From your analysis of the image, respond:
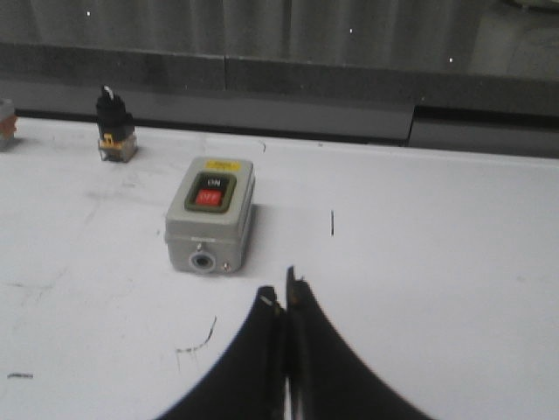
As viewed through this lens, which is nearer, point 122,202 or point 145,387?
point 145,387

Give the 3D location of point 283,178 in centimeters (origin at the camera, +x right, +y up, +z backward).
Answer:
(0.7, 2.3, -46.0)

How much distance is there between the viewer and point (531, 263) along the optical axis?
36.1 centimetres

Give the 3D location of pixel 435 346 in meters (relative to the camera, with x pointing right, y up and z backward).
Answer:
(0.106, -0.097, -0.289)

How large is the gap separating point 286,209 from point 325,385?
0.35 m

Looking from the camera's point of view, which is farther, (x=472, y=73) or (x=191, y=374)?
(x=472, y=73)

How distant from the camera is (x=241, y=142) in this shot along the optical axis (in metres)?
0.52

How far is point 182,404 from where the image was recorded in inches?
2.48

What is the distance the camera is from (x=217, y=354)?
0.909ft

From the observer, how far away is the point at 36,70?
50.8cm

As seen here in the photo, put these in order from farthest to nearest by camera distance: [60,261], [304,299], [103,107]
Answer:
[103,107] > [60,261] > [304,299]

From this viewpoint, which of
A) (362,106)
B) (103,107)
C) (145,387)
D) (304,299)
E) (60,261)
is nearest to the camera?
(304,299)

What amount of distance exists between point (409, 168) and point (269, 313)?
16.85 inches

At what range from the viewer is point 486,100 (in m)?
0.48

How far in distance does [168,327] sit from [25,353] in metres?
0.09

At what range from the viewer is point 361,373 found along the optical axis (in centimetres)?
7.2

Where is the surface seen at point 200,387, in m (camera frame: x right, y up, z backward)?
(-0.012, -0.029, -0.068)

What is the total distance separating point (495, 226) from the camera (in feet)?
1.32

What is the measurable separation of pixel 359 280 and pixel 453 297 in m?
0.07

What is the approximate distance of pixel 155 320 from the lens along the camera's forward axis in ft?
0.97

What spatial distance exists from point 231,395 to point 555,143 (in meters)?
0.57

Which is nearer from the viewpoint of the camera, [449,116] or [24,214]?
[24,214]

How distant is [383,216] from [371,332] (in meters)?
0.14
